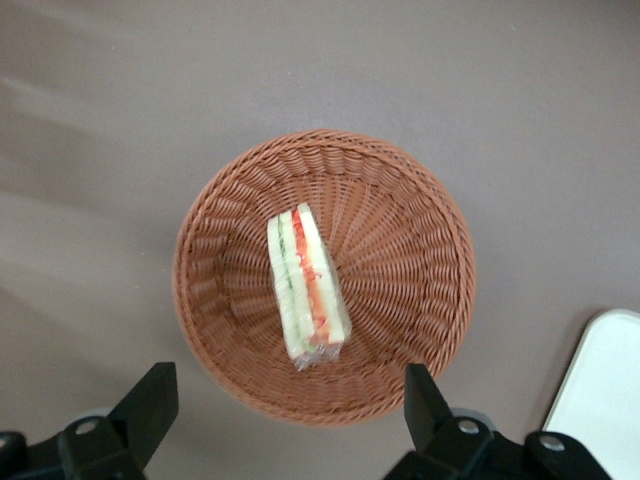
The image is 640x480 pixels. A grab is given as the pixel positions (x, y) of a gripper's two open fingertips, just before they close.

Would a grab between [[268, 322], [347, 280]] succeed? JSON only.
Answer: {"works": true}

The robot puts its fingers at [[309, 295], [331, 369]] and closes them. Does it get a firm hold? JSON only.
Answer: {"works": false, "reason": "slips"}

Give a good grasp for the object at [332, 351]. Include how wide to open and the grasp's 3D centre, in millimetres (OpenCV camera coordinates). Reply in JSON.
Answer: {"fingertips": [[263, 317], [352, 280]], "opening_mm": 83, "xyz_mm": [-13, 46, 331]}

